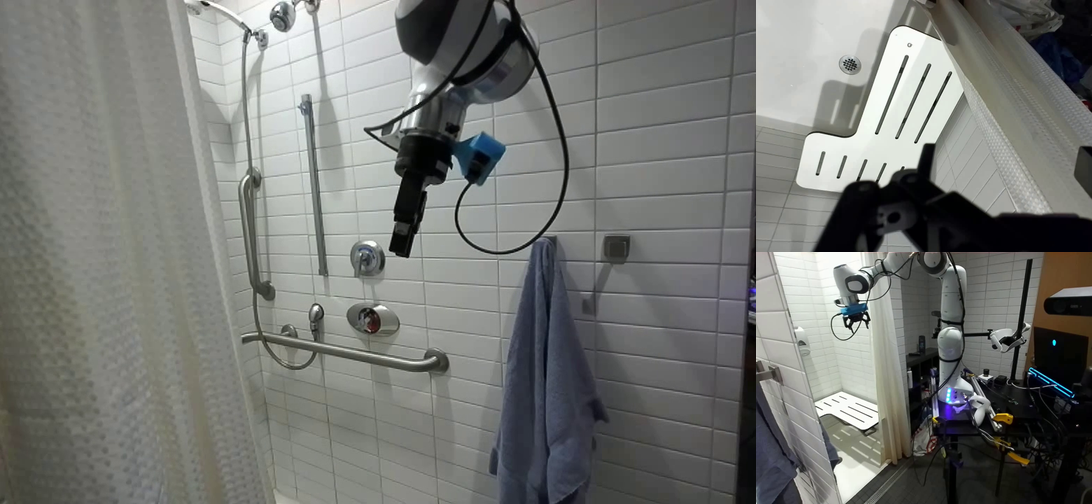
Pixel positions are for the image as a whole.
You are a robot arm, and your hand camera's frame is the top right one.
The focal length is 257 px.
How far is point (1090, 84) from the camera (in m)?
1.749
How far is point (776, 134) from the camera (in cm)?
141.1
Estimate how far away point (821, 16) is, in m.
1.229
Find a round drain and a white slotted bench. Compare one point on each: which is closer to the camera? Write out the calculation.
Round drain: pixel (850, 65), depth ~ 139.9 cm
White slotted bench: pixel (900, 105), depth ~ 104.9 cm
Comparison: 104.9 < 139.9
Closer to the camera: white slotted bench
